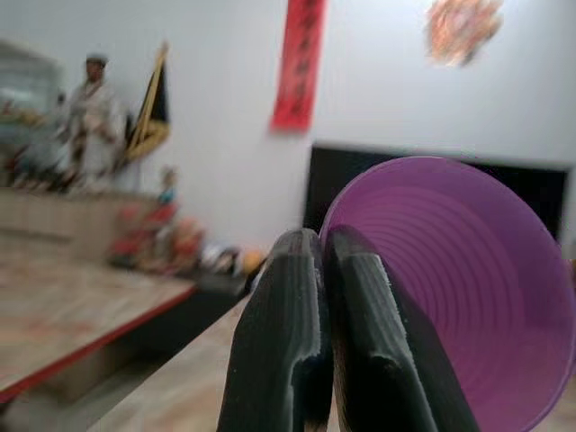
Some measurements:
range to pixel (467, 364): 11.7 cm
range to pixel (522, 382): 9.7 cm
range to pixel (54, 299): 80.8 cm
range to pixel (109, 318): 75.5 cm
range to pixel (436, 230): 13.4 cm
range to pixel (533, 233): 11.2 cm
